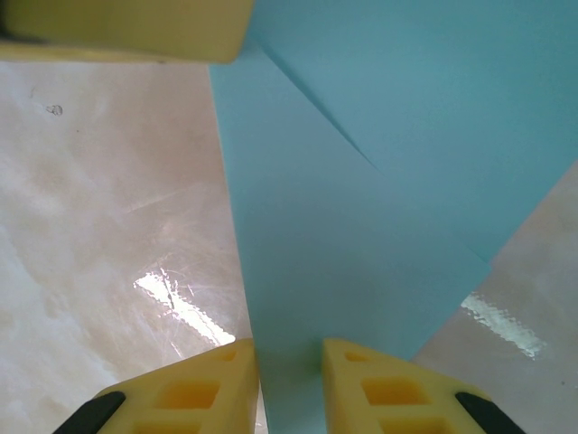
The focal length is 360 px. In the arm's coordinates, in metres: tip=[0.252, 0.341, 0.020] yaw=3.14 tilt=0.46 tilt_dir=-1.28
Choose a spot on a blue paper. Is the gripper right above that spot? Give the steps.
Blue paper: at (341, 261)
Spot straight below the gripper: (296, 340)
Error right in the image ≈ 0.013 m
Error up in the image ≈ 0.023 m
Image right, in the arm's axes = (cos(yaw), sin(yaw)) = (cos(3.14), sin(3.14)) = (-1.000, 0.002)
Image up, in the arm's axes = (-sin(yaw), cos(yaw)) = (-0.002, -1.000)
Move = error right * image right + error up * image up = 0.013 * (-1.000, 0.002) + 0.023 * (-0.002, -1.000) = (-0.013, -0.023) m
Target = tip + move = (0.252, 0.341) + (-0.013, -0.023) = (0.239, 0.318) m
Length of the move = sqrt((-0.013)^2 + (-0.023)^2) = 0.026 m
Lined up (within 0.02 m)? 0.026 >= 0.02, so no
